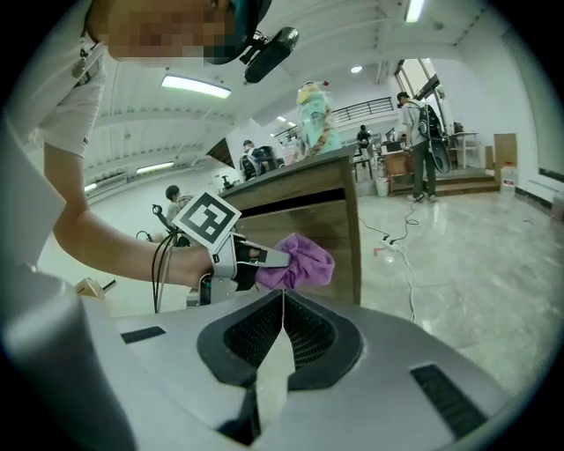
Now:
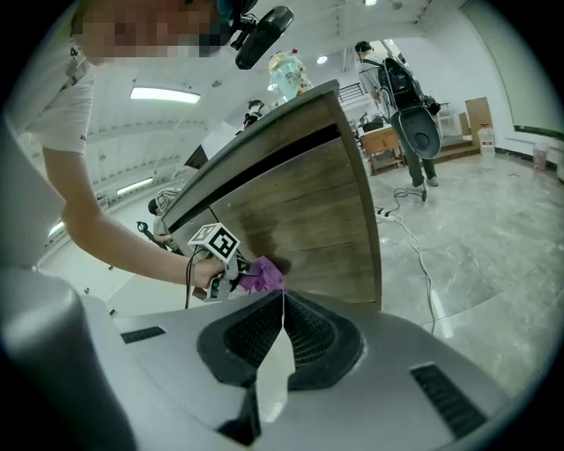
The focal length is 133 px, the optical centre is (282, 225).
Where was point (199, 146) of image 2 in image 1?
[223, 139]
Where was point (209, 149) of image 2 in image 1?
[232, 143]
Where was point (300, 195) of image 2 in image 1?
hidden
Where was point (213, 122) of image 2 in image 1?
[240, 118]
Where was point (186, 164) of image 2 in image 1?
[208, 153]
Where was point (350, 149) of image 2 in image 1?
[351, 212]
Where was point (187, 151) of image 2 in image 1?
[210, 141]
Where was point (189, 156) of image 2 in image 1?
[211, 147]
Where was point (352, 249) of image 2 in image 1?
[338, 286]
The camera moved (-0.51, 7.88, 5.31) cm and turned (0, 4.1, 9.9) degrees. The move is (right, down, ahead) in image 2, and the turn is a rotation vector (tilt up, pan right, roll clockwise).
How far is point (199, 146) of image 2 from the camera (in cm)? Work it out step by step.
In image 1: (223, 139)
Lens distortion: too large to triangulate
Estimated depth ≈ 340.8 cm
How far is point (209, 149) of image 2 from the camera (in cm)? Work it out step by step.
In image 1: (232, 143)
Lens distortion: too large to triangulate
Estimated depth ≈ 329.6 cm
